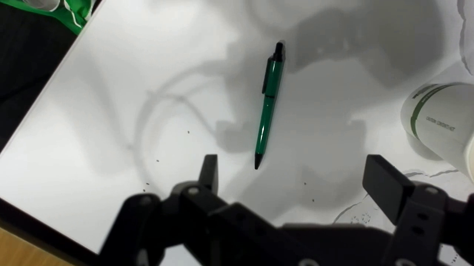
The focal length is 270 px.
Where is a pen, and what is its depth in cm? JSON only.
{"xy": [269, 97], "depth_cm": 28.1}
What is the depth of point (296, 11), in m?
0.268
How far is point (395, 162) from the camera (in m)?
0.329
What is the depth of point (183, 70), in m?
0.274
